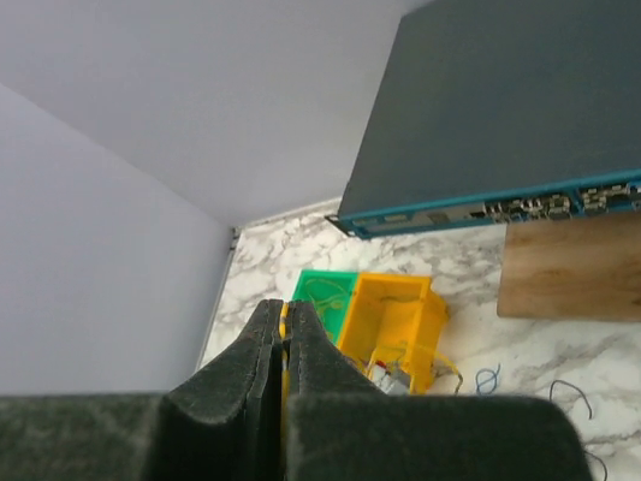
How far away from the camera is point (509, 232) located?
2.196 feet

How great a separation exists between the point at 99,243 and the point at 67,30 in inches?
15.19

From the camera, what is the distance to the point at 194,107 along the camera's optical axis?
800 mm

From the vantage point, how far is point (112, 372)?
883mm

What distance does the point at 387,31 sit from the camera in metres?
0.605

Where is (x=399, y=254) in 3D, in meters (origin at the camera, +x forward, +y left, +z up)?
(0.789, -0.132, -0.023)

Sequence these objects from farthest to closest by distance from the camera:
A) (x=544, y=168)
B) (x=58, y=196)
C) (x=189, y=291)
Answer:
(x=189, y=291)
(x=58, y=196)
(x=544, y=168)

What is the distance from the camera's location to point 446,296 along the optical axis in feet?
2.285

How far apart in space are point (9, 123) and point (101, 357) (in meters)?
0.454

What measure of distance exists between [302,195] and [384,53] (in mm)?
398

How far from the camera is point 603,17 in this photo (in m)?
0.370

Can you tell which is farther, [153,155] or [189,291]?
[189,291]

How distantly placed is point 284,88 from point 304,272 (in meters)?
0.294

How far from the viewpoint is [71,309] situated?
844mm

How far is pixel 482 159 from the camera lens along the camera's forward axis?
1.248ft

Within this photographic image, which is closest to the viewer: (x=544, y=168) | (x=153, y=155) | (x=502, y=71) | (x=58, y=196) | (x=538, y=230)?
(x=544, y=168)

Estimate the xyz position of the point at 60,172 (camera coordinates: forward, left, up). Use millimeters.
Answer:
(870, 488, 128)

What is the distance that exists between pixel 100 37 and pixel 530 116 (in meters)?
0.630

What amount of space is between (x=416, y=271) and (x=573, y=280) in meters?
0.230

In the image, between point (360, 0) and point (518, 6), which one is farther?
point (360, 0)

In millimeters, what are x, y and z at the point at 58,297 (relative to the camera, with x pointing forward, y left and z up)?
(831, 472, -103)

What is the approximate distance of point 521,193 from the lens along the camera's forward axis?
0.342 m

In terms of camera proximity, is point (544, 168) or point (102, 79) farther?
point (102, 79)
